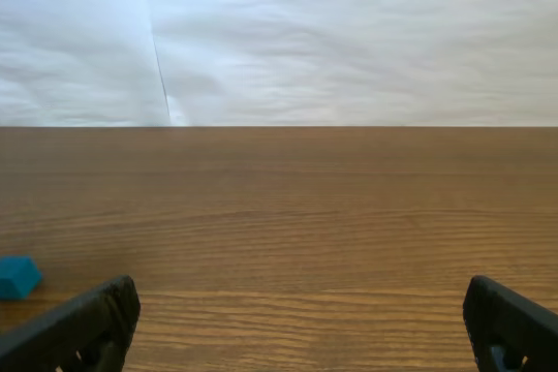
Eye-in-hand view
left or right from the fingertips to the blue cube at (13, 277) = left
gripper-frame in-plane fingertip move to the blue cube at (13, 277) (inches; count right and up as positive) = (-10.0, -5.3)
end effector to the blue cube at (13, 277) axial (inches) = 5.7
